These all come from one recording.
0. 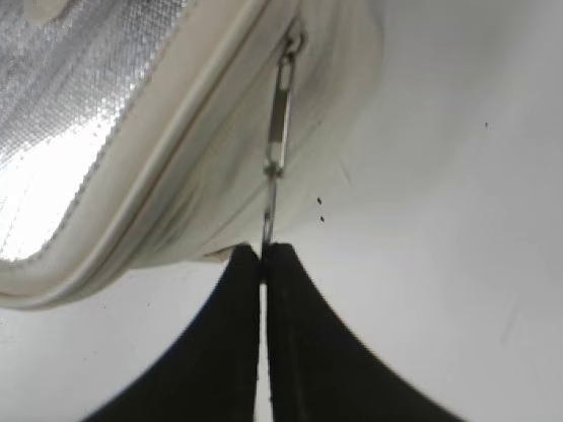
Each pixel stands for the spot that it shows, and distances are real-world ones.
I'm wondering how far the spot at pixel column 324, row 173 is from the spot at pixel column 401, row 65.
Roughly 6.1 cm in a straight line.
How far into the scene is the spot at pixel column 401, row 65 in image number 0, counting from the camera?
Depth: 22.9 cm.
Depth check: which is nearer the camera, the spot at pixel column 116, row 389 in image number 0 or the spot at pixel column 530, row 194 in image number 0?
The spot at pixel column 530, row 194 in image number 0 sits closer.
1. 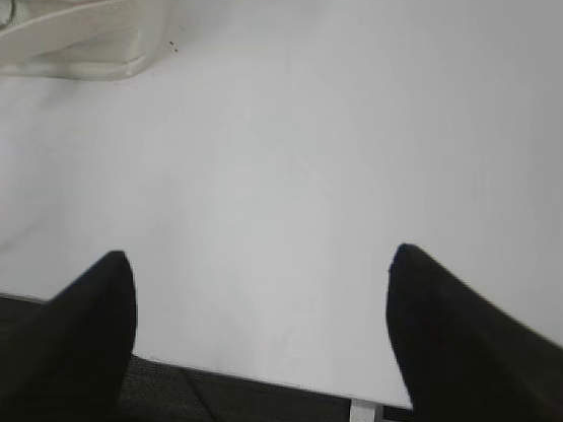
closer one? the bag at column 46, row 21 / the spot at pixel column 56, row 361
Going with the spot at pixel column 56, row 361.
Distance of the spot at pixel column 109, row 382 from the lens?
10.2 cm or so.
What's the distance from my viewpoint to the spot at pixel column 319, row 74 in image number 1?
It's about 40.0 cm away.
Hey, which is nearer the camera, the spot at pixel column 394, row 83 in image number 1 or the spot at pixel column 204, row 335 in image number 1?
The spot at pixel column 204, row 335 in image number 1, I think.
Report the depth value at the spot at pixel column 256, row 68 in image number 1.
The spot at pixel column 256, row 68 in image number 1 sits about 40.0 cm away.
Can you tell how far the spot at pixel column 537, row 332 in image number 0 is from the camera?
The depth is 21.5 cm.
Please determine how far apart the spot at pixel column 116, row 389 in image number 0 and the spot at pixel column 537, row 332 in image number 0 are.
My estimate is 21.0 cm.
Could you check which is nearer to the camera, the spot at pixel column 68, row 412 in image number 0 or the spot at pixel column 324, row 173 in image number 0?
The spot at pixel column 324, row 173 in image number 0, I think.
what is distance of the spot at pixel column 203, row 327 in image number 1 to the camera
32.8 cm or so.
